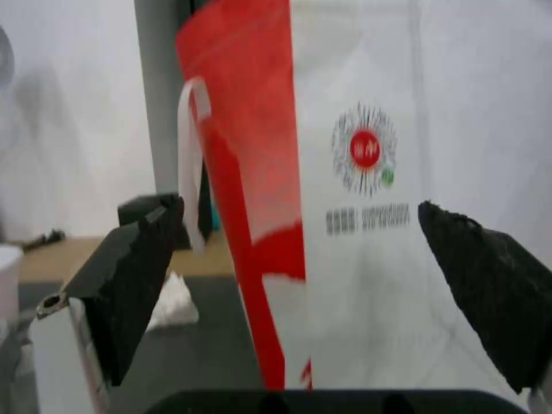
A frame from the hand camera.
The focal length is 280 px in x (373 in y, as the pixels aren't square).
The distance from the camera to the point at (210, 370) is 13 inches.
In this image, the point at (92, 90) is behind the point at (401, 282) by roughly 25 inches.
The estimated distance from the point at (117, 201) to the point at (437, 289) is 35 inches.
